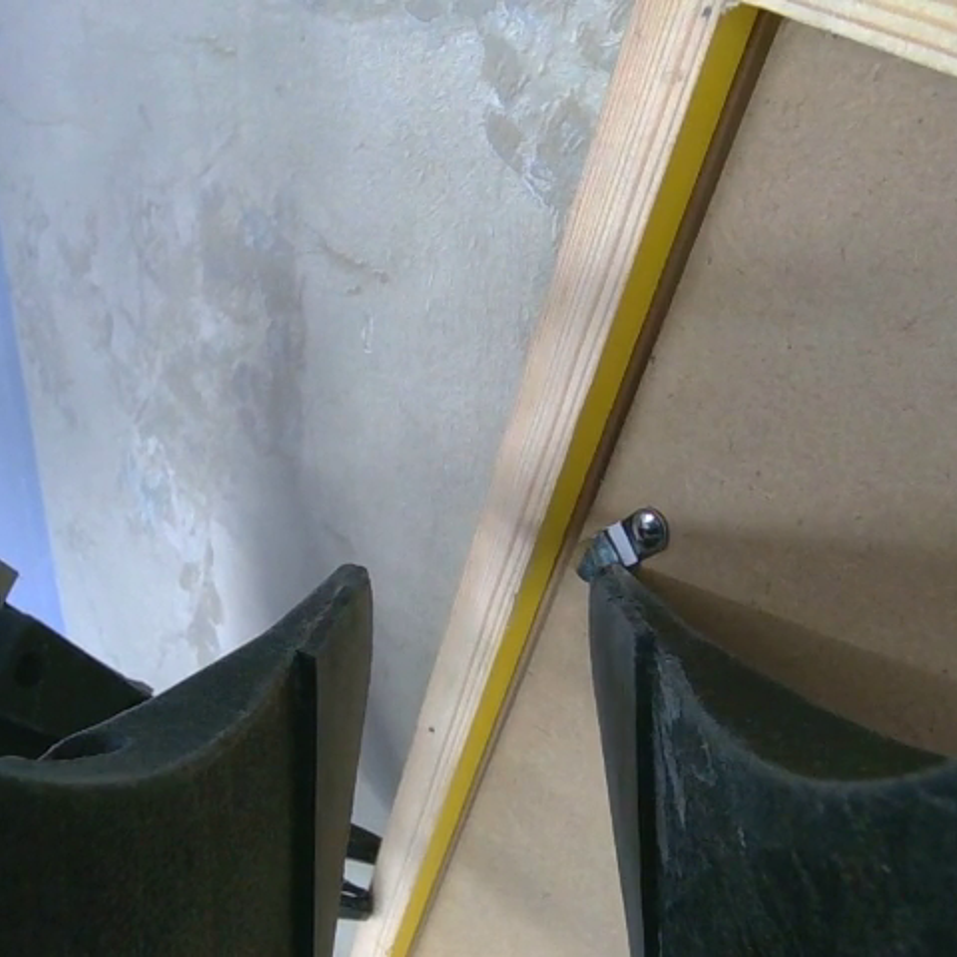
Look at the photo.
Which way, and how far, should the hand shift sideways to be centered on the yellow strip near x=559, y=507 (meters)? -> right: 0.014 m
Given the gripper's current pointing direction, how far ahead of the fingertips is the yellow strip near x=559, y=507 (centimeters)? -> around 1.1 cm
